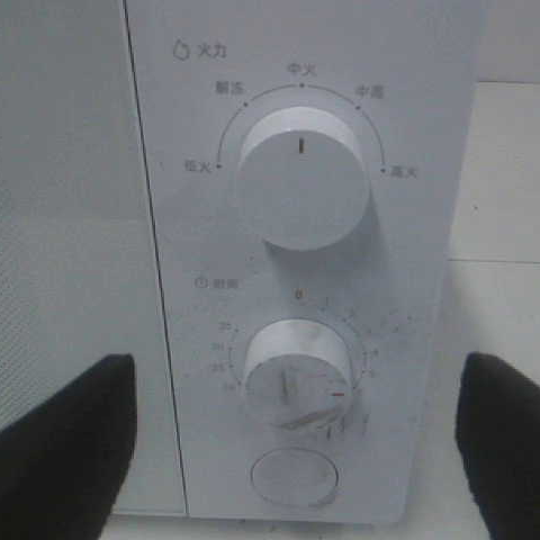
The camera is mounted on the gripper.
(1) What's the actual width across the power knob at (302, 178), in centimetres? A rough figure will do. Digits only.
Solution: 3
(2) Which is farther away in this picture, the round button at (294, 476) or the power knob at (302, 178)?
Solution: round button
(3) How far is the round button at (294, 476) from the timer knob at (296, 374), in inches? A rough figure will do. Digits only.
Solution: 3
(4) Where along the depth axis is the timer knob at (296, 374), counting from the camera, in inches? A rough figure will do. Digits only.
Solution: 7
